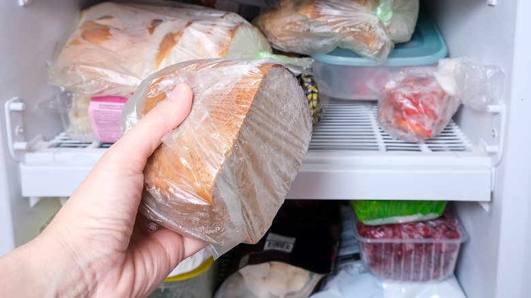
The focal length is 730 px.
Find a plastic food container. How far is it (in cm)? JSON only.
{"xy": [372, 76], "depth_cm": 76.0}
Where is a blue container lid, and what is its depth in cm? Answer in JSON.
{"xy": [401, 52], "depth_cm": 75.3}
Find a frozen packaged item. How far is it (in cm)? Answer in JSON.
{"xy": [224, 149], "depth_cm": 50.5}
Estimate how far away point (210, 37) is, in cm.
66.3
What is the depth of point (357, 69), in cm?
75.9
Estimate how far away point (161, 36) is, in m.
0.68
